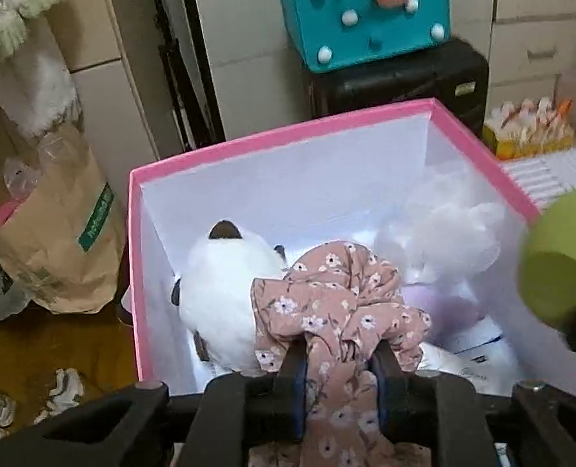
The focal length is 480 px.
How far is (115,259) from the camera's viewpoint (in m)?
1.035

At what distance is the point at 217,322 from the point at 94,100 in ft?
3.269

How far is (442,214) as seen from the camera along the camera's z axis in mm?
270

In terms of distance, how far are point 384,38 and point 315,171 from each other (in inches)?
24.42

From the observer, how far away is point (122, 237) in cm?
107.3

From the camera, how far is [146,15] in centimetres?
107.7

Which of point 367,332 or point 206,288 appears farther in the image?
point 206,288

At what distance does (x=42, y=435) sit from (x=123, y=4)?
3.664 ft

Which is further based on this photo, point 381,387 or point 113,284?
point 113,284

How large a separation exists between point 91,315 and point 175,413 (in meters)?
1.217

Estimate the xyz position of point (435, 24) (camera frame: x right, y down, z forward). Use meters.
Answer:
(0.274, -0.403, 0.829)

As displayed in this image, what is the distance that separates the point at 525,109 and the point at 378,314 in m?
1.288

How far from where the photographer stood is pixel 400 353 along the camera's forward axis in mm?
143

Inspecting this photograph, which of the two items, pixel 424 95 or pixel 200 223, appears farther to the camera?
pixel 424 95

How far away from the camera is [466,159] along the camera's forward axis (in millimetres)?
283

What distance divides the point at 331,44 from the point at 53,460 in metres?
0.847

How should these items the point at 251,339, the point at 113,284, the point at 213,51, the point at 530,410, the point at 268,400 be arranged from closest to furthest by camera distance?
the point at 530,410 → the point at 268,400 → the point at 251,339 → the point at 213,51 → the point at 113,284

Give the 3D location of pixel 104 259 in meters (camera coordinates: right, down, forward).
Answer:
(-0.406, 0.055, 1.007)

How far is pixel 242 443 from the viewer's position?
77mm

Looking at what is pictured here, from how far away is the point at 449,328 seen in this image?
27.9 cm

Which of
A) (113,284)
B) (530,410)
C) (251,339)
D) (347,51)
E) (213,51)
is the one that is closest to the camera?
(530,410)

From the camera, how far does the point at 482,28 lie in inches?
40.73

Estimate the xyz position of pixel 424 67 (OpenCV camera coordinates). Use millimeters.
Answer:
(253, -316, 846)
